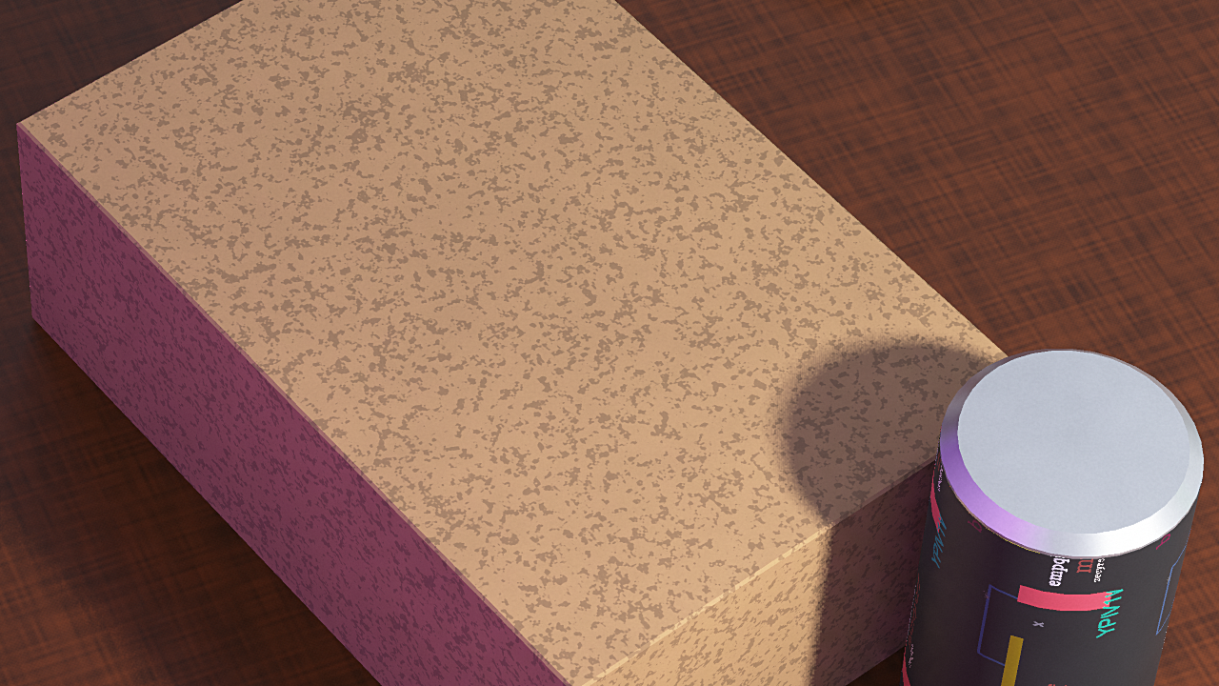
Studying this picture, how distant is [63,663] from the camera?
4.039 feet

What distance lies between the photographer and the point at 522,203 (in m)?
1.231

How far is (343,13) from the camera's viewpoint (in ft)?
4.176

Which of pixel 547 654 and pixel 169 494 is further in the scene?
pixel 169 494

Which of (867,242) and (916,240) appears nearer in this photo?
(867,242)

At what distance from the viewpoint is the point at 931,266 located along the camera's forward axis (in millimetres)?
1334

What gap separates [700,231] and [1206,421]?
171 mm

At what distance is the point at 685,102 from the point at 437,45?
71mm

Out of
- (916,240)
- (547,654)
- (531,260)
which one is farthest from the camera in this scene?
(916,240)

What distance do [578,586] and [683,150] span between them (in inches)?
5.93

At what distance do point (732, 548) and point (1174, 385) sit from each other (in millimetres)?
202

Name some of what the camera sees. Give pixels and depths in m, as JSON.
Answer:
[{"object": "can", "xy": [1053, 526], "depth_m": 1.122}]

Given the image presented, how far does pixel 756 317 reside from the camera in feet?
3.969

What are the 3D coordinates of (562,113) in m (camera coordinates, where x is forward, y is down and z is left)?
(1.253, -0.063, 0.013)

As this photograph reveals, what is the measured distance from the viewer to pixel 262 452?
1217mm

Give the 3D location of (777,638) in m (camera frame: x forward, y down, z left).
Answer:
(1.189, 0.077, -0.044)

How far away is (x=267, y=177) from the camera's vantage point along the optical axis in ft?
4.046

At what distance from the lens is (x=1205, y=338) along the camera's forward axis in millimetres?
1321
